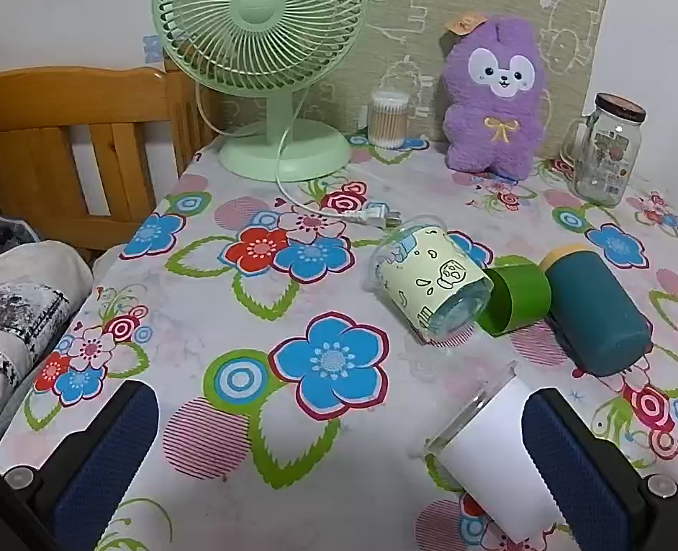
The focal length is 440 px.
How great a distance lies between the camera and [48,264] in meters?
0.547

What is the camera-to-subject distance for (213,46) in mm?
386

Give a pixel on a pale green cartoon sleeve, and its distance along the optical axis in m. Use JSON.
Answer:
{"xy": [430, 278], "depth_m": 0.307}

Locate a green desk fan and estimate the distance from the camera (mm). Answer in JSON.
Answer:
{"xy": [260, 38], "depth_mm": 381}

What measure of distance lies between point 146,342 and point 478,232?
0.345 metres

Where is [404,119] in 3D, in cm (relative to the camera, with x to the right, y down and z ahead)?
(9.4, -22.1, 59.5)

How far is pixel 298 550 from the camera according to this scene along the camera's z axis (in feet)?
0.691

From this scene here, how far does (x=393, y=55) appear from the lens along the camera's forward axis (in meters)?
0.576

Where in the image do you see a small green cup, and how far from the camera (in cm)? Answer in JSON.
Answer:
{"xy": [513, 297], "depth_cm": 31.2}

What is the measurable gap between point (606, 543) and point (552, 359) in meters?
0.286

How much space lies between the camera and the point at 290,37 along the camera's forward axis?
386 millimetres

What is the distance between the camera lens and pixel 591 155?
499 millimetres

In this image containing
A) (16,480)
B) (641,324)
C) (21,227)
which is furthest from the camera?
(21,227)

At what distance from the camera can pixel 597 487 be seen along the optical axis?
7.1 centimetres

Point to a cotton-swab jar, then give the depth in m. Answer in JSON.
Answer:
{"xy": [389, 118], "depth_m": 0.589}

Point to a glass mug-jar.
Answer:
(609, 149)

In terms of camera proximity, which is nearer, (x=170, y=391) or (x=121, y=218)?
(x=170, y=391)

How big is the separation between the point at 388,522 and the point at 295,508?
5.4cm

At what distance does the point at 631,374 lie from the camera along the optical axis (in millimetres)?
308

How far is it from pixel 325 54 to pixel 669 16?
0.561 metres

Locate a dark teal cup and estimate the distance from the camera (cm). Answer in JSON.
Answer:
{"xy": [595, 315], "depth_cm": 29.7}

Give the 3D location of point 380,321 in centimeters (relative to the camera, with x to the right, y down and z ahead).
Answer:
(3.3, 3.7, 35.2)

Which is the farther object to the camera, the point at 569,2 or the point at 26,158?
the point at 26,158
